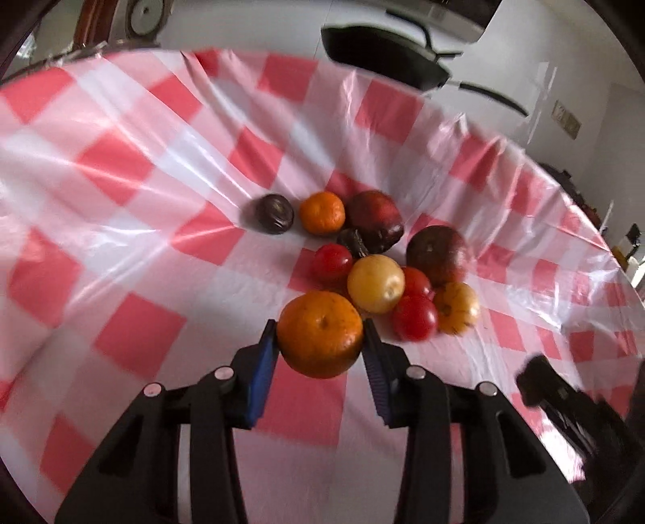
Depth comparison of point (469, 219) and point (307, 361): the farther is point (469, 219).
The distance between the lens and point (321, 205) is 23 cm.
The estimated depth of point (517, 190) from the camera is 22 cm.
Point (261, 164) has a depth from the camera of 24 cm.
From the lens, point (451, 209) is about 26 cm away.
